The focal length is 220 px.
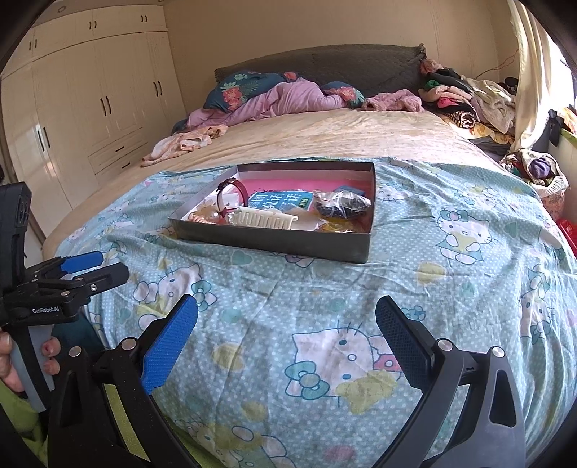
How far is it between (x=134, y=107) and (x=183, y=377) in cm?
278.0

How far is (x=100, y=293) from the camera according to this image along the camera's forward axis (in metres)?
0.257

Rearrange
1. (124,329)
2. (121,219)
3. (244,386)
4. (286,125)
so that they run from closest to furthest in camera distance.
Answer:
(244,386) → (124,329) → (121,219) → (286,125)

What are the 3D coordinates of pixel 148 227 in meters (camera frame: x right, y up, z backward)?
(-0.296, 0.019, -0.407)

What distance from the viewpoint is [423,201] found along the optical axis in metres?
0.303

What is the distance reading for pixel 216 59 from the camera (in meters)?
1.927

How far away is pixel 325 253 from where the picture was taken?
0.251 metres

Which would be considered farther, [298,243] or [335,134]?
[335,134]

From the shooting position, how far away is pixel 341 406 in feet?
0.422

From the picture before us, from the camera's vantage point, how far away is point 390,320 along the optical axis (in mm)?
91

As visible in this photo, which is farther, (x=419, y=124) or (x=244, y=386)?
(x=419, y=124)

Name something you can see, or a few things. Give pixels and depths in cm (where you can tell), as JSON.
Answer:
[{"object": "cream comb", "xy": [265, 219], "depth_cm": 26.2}, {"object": "dark red bracelet", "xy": [234, 189]}]

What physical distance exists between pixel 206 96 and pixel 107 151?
141.5 centimetres

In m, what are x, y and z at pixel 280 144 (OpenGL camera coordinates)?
(-0.020, 0.313, -0.709)

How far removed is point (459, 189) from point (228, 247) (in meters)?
0.437

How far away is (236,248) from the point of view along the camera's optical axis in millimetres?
286

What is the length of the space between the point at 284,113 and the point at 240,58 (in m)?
1.336

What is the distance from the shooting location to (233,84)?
1.267m
